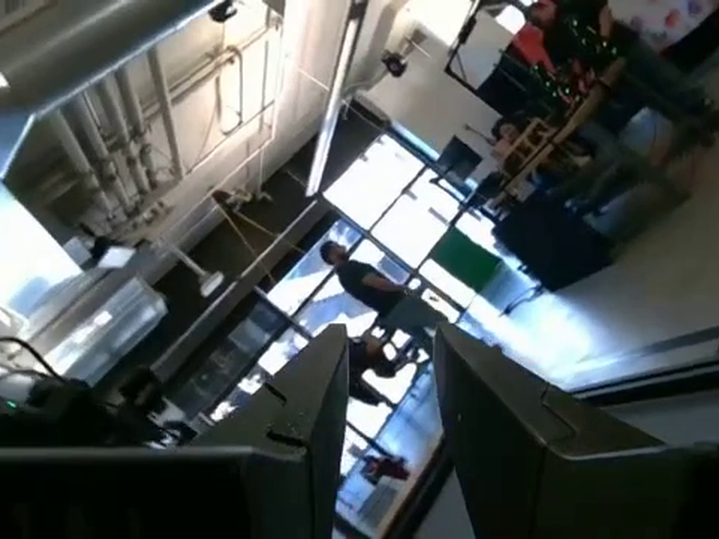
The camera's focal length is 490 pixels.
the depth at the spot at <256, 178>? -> 15.6ft.
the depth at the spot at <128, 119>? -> 10.7ft.
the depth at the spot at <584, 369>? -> 7.8ft.
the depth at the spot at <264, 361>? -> 14.3ft.
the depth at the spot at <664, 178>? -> 10.2ft.
